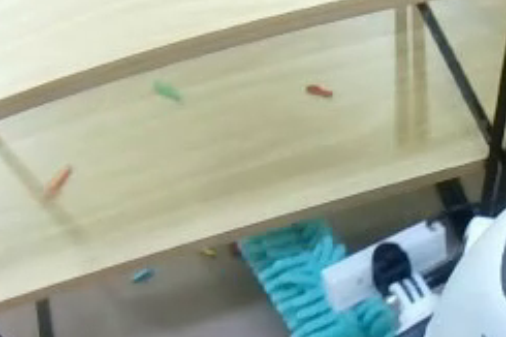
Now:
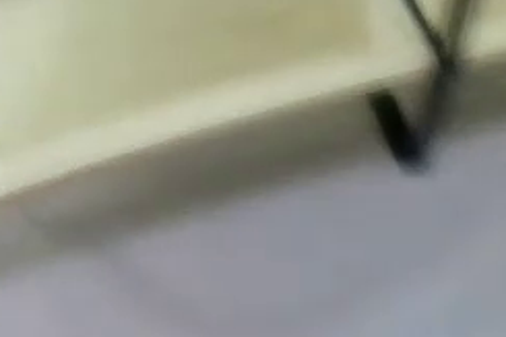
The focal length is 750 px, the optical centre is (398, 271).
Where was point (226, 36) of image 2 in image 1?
[292, 129]
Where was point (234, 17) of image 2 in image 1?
[300, 111]
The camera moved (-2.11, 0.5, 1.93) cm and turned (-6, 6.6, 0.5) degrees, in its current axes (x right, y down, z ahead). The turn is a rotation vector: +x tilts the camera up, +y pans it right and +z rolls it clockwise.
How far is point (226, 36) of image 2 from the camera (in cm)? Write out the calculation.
Same point in image 1: (292, 129)
Lens distortion: too large to triangulate
Depth ≈ 50.7 cm
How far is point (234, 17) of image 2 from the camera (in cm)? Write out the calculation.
Same point in image 1: (300, 111)
Lens distortion: too large to triangulate
Depth ≈ 51.3 cm
